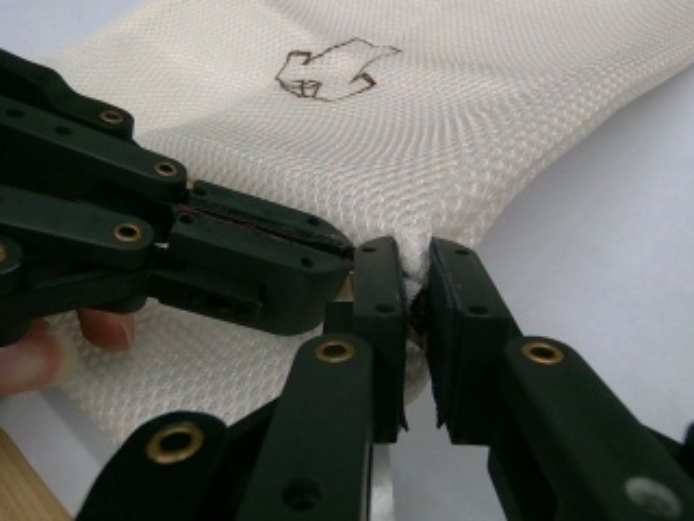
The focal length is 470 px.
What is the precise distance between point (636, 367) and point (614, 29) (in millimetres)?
186

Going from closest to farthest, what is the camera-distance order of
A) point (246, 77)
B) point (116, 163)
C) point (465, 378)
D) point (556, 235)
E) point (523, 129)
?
point (465, 378)
point (116, 163)
point (523, 129)
point (556, 235)
point (246, 77)

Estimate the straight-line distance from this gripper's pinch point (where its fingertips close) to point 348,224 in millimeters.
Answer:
21

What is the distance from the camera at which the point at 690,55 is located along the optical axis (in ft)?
0.700

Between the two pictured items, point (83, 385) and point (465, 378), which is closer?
point (465, 378)

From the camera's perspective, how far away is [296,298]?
92mm

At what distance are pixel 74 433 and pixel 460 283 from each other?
5.40 inches

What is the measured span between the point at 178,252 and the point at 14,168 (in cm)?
5.5

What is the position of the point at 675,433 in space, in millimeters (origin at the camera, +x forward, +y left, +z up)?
(131, -95, -50)

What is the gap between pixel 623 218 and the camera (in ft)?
0.586

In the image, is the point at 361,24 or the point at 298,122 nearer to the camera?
the point at 298,122

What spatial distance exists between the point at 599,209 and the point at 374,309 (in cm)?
14.4

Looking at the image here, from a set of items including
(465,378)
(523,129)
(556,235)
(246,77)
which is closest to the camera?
(465,378)

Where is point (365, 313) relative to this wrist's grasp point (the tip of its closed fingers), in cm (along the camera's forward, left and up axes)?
(-3.5, 1.1, -0.2)

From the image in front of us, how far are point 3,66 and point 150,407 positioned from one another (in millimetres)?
92

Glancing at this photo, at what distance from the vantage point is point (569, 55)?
227 mm

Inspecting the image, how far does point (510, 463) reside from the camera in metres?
0.068

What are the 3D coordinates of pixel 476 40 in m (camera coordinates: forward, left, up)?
(0.250, -0.070, 0.119)

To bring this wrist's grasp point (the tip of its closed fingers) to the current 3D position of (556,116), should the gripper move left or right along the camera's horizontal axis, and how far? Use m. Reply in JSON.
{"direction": "right", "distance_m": 0.052}

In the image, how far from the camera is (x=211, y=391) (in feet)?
0.406

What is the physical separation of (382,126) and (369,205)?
9.3 cm

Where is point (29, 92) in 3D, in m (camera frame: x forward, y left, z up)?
(0.118, 0.077, 0.041)

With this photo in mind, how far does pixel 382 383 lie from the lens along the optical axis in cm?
7.6

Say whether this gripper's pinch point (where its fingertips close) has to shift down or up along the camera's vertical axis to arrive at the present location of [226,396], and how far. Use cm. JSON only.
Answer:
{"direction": "down", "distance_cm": 2.8}

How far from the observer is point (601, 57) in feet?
0.727

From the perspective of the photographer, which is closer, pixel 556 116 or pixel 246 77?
pixel 556 116

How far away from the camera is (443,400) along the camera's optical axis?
79 millimetres
